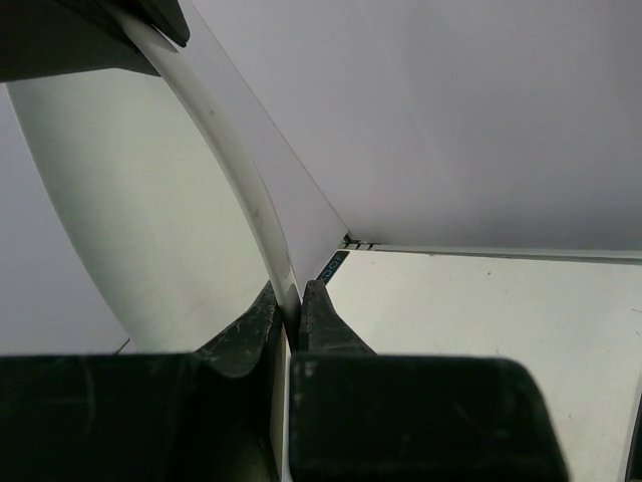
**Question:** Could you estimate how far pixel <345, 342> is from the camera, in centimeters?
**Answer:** 8.6 cm

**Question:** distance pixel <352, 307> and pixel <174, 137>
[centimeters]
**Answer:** 43.0 cm

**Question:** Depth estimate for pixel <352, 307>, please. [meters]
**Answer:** 0.562 m

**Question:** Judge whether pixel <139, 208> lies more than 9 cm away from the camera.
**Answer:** yep

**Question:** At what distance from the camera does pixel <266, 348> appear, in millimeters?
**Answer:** 83 mm

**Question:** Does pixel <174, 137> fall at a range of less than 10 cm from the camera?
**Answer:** nope

